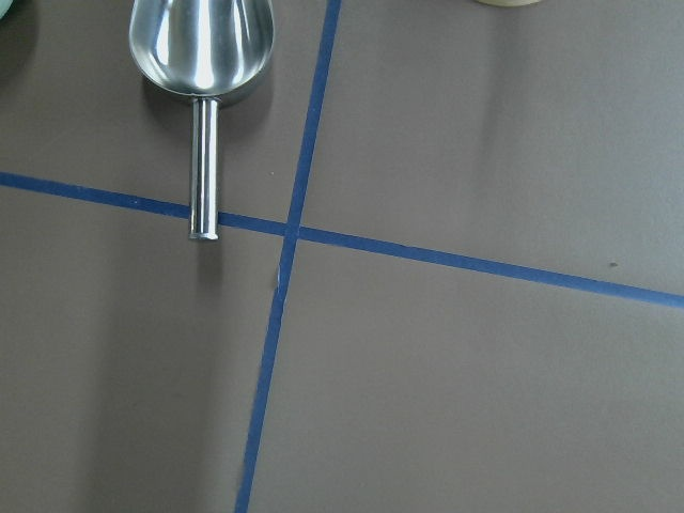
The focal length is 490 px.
From the viewpoint of this photo, the spot at x=313, y=151 is 37.9 centimetres away.
The picture puts the spot at x=152, y=384 at a depth of 37.2 centimetres.
The estimated depth of the spot at x=589, y=288 from the camera is 39.6 centimetres.
The distance between the camera and the spot at x=356, y=444 comes out to 38.4 centimetres.
